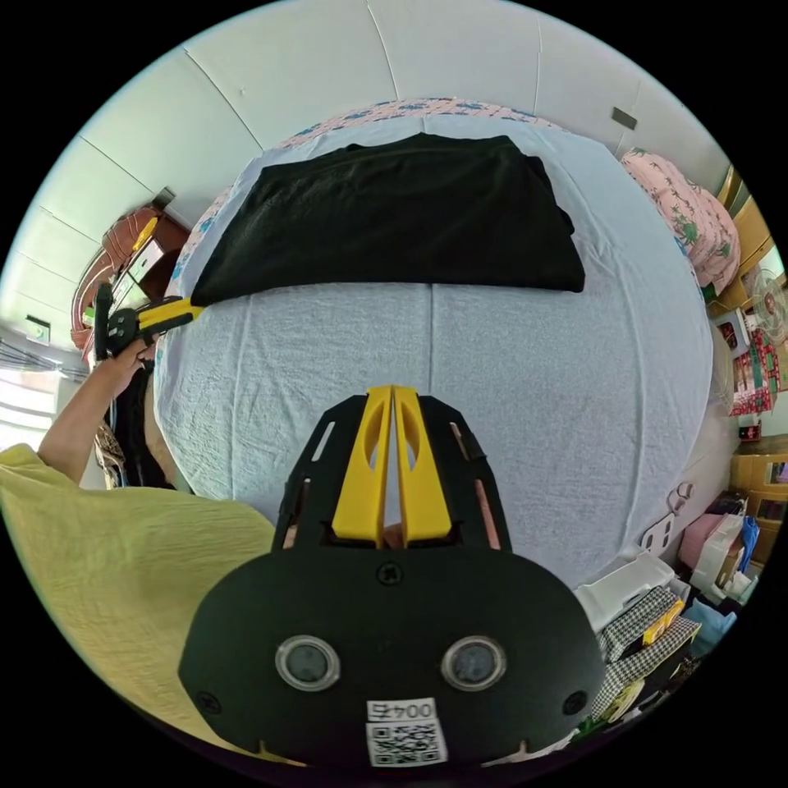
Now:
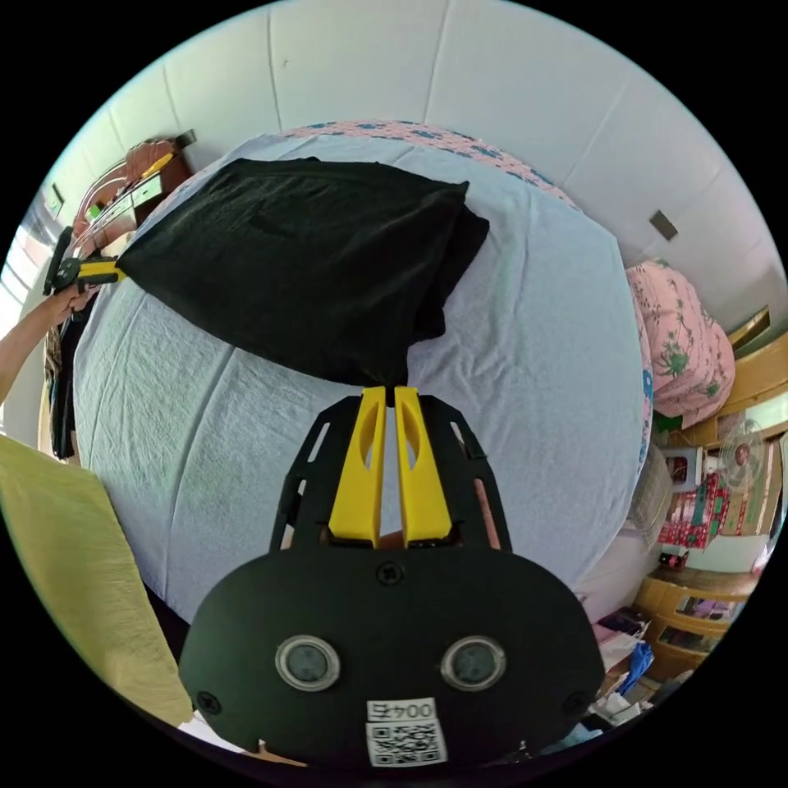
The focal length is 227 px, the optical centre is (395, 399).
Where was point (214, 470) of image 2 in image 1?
[474, 389]
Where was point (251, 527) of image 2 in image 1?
[532, 423]
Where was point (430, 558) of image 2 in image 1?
on the gripper
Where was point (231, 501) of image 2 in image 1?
[504, 409]
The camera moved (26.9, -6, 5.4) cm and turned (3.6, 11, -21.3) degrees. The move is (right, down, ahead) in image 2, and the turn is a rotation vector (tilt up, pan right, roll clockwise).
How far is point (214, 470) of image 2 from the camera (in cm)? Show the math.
Match in image 1: (474, 389)
Lens distortion: too large to triangulate
Depth ~ 22.7 cm
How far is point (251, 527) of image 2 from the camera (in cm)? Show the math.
Match in image 1: (532, 423)
Lens distortion: too large to triangulate
Depth ~ 21.8 cm
